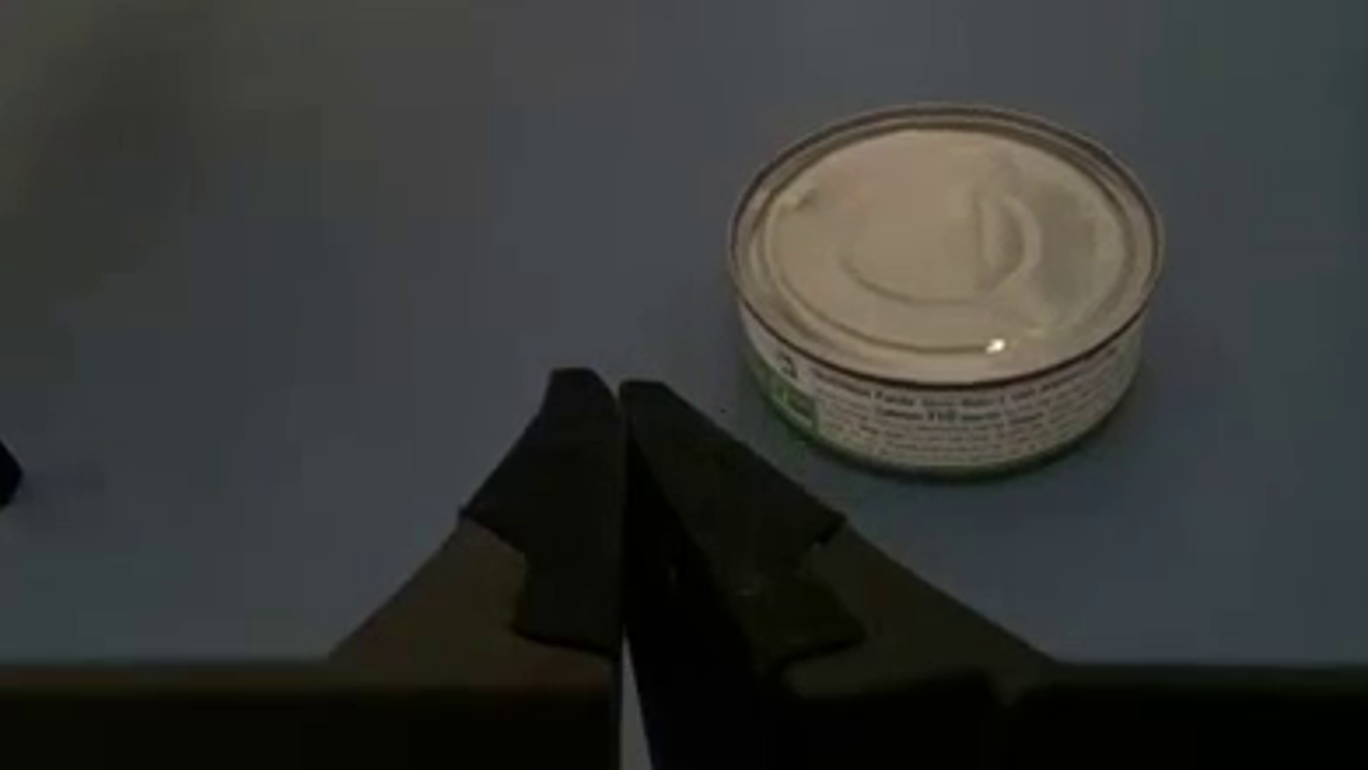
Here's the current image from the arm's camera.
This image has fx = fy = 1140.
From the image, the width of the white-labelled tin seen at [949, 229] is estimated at 79 mm.
